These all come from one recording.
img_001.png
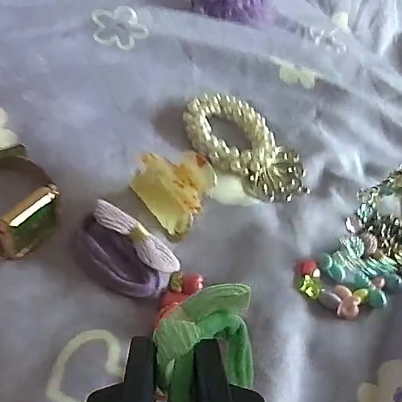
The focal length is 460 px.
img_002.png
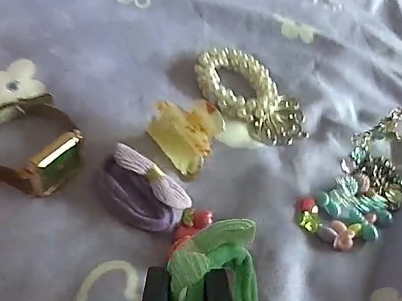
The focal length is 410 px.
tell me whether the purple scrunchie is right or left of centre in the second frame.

left

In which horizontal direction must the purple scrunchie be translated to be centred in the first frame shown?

right

